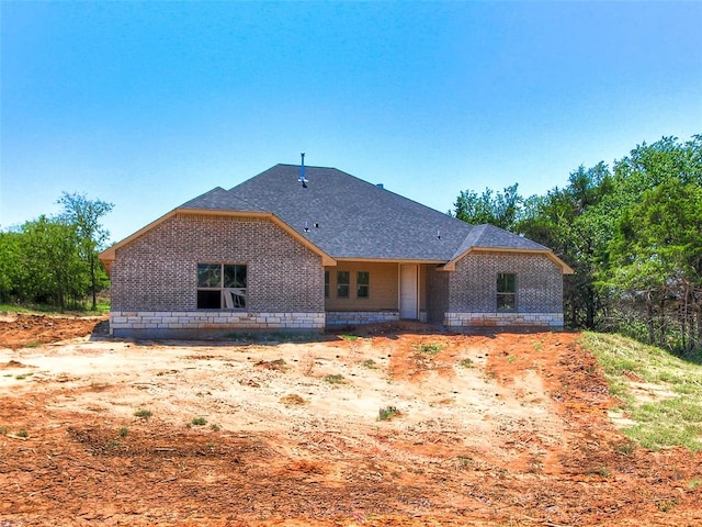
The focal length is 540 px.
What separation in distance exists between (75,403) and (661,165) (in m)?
31.9

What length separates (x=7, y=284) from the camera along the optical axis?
3002 cm

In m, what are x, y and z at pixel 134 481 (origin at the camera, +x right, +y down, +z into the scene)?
(-2.40, 2.41, 6.02)

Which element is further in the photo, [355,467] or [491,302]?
[491,302]

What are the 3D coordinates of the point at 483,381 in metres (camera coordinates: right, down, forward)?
(3.18, 2.84, 13.08)

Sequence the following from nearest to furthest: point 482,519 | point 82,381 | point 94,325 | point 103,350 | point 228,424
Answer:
point 482,519 → point 228,424 → point 82,381 → point 103,350 → point 94,325

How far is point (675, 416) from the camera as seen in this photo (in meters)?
9.84

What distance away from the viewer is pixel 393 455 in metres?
7.49

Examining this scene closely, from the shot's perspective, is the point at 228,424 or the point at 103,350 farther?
the point at 103,350

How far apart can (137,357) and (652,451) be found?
11.8 meters

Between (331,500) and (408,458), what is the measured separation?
1866 mm

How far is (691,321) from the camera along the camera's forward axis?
21812 millimetres

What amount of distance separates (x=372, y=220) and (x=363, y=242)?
2252 millimetres

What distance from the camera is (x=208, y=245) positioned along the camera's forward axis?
18.3 m

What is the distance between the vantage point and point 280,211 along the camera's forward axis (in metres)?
23.6

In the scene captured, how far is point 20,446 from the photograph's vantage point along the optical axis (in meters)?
6.82

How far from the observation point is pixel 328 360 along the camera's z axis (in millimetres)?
15000

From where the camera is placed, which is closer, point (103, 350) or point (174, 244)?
point (103, 350)

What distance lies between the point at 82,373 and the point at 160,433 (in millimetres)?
5204

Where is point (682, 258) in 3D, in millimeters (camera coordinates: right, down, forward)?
(12786, -190, 20922)

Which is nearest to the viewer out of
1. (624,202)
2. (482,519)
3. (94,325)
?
(482,519)

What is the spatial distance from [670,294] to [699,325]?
1578 millimetres

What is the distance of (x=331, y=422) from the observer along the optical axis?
8969mm
